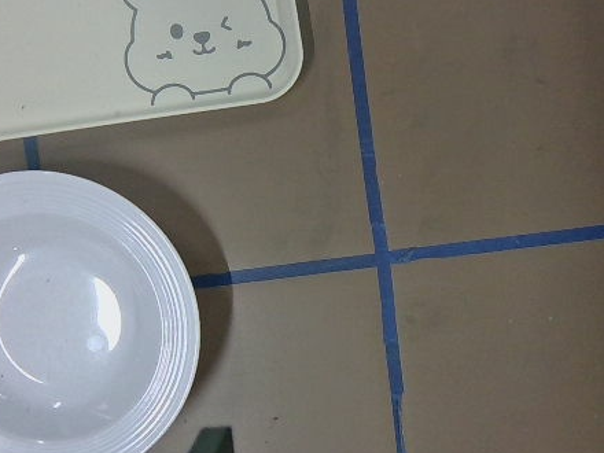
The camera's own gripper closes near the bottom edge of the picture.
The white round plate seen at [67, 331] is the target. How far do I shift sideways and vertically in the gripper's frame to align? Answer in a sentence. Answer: To center the white round plate seen at [67, 331] on the tool axis, the gripper moves 242 millimetres to the left and 69 millimetres down.
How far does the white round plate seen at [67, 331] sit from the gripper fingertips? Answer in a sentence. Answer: The white round plate seen at [67, 331] lies roughly 396 millimetres from the fingertips.
